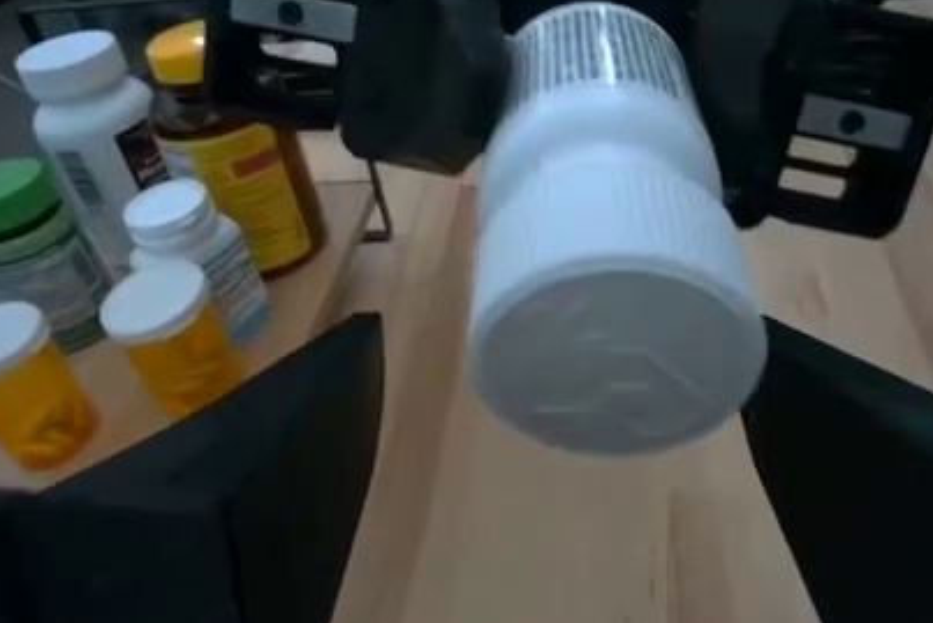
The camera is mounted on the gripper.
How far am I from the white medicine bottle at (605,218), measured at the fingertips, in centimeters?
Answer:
Distance is 3.5cm.
